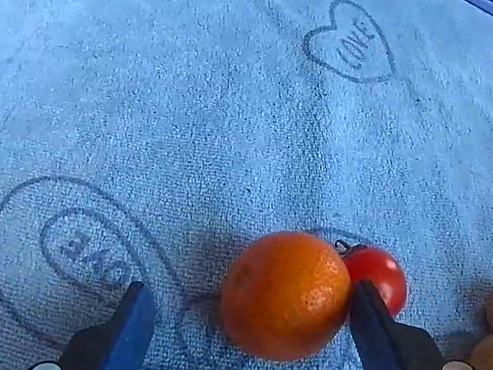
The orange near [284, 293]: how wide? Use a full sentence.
The width across the orange near [284, 293] works out to 34 millimetres.

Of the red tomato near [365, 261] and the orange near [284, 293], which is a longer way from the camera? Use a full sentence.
Of the red tomato near [365, 261] and the orange near [284, 293], the one sitting further away is the red tomato.

